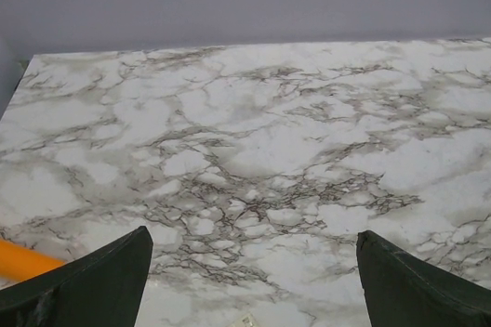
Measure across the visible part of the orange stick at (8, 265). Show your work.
True size ≈ 3.3 cm
Edges: (4, 277), (16, 244)
Apparent size = √((16 - 4)² + (277 - 244)²) = 35 px
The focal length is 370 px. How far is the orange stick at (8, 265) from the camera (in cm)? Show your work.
Distance from the camera = focal length · true size / apparent size = 370 · 3.3 / 35 = 34.9 cm
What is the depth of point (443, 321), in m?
0.078
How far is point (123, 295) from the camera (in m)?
0.120
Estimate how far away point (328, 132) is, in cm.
49.0
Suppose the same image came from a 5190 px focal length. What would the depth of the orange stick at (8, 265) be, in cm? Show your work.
Distance from the camera = focal length · true size / apparent size = 5190 · 3.3 / 35 = 489.3 cm
